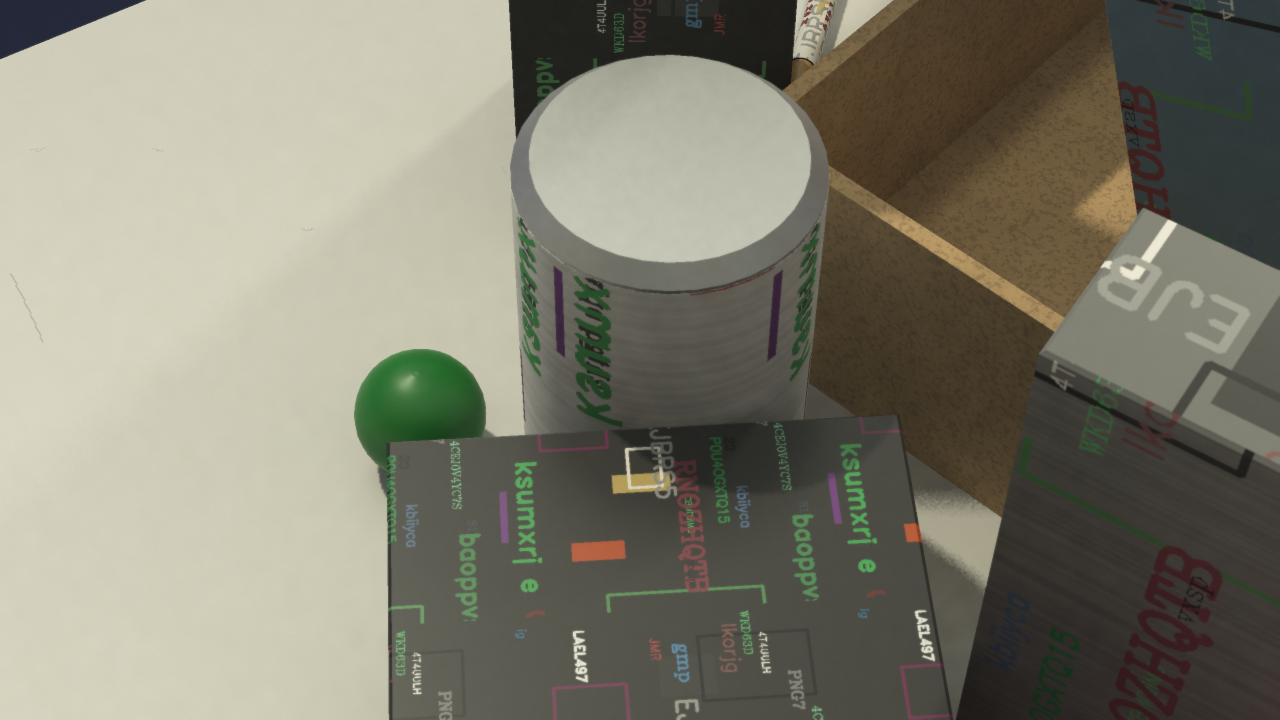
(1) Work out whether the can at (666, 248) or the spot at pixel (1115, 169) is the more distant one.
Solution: spot at pixel (1115, 169)
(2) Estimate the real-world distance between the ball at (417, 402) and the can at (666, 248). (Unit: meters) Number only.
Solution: 0.112
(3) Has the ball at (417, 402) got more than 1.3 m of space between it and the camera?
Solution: No.
